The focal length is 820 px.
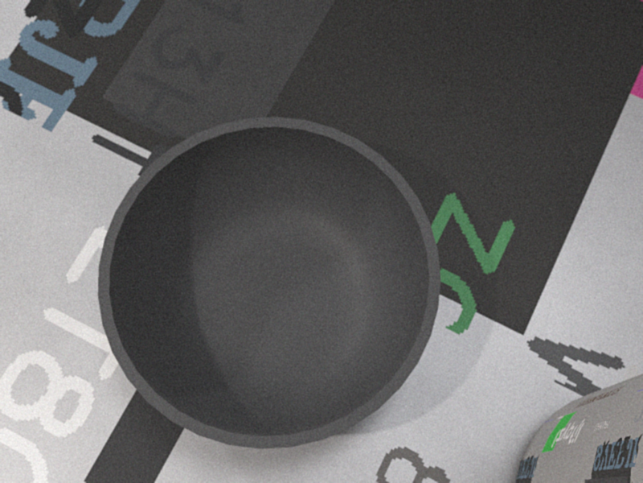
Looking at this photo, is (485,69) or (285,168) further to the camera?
(485,69)

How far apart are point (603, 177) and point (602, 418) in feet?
0.35

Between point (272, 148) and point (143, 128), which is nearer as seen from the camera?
point (272, 148)

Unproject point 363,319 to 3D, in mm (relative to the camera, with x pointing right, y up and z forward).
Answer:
(12, -23, 238)

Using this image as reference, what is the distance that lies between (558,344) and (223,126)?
0.12 meters

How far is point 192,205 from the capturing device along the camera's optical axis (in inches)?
9.48

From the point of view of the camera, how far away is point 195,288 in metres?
0.24

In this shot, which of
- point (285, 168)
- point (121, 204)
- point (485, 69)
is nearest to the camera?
point (121, 204)

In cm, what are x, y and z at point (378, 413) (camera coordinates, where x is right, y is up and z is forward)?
(1.7, -5.0, 23.6)

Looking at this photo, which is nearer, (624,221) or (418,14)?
(624,221)

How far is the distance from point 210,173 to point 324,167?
33 millimetres

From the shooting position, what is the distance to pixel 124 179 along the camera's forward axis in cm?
25.7

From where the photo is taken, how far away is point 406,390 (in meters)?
0.24

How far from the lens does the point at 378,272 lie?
24.0 centimetres

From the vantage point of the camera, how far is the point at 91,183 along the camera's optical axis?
256 mm

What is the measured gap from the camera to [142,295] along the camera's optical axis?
0.23m

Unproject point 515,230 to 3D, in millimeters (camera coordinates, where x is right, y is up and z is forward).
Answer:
(60, 3, 254)

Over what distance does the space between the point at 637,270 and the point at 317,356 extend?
102 mm

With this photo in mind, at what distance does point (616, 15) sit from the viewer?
0.28 metres

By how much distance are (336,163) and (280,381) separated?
0.211ft

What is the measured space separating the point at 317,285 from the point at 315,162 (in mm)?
36

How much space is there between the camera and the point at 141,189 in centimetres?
22.2

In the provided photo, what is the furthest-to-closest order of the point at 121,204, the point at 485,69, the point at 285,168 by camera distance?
the point at 485,69 → the point at 285,168 → the point at 121,204
